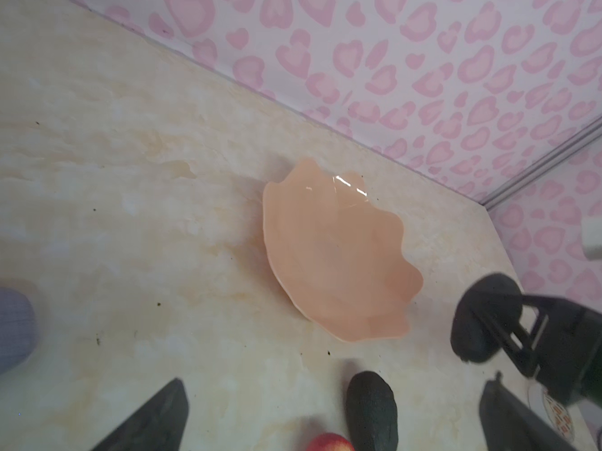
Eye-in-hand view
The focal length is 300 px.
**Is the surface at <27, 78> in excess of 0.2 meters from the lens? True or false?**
true

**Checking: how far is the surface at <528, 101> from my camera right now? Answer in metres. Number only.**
0.638

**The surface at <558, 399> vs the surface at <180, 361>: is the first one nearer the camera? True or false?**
true

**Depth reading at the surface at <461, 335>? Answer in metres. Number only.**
0.280

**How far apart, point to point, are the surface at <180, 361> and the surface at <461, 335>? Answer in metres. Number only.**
0.267

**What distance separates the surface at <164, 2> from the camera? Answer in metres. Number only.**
0.481

